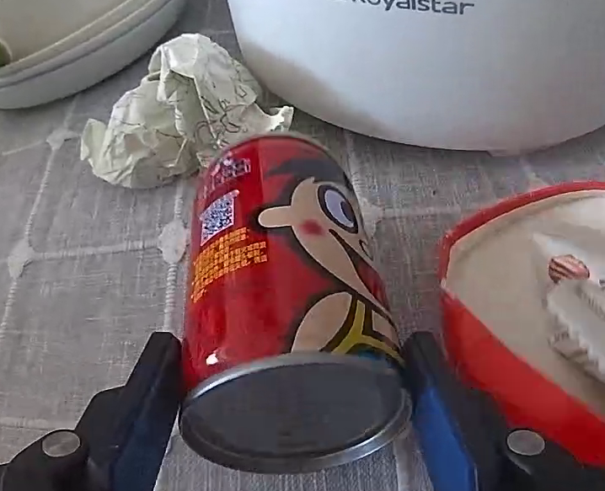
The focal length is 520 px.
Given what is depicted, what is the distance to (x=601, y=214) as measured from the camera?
148 millimetres

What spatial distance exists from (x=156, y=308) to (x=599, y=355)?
0.138 metres

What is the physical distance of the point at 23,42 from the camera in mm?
212

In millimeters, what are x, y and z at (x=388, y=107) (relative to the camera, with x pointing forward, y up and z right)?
(179, 49, 31)

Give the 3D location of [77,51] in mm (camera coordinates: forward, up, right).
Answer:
(225, 94, -111)

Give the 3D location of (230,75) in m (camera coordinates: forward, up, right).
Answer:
(0.189, 0.064, -0.027)

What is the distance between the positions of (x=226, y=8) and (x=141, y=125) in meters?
0.142

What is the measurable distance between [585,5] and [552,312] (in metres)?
0.095

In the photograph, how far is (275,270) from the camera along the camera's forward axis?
111mm

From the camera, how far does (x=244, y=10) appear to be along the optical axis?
0.625 ft

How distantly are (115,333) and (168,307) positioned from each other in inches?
0.82

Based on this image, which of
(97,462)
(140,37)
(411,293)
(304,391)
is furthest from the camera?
(140,37)

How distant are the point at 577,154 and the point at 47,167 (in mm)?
240

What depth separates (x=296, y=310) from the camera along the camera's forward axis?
102 millimetres

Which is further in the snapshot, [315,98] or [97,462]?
[315,98]

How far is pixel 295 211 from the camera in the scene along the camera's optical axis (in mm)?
122

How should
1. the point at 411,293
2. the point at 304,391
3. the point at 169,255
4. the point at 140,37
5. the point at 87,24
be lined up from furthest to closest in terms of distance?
the point at 140,37, the point at 87,24, the point at 169,255, the point at 411,293, the point at 304,391

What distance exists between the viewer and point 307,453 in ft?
0.384

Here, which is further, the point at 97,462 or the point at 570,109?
the point at 570,109

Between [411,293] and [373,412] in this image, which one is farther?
[411,293]

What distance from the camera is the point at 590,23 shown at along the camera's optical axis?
13.8 cm

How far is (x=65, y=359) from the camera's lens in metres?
0.165

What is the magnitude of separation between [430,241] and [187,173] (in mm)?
101
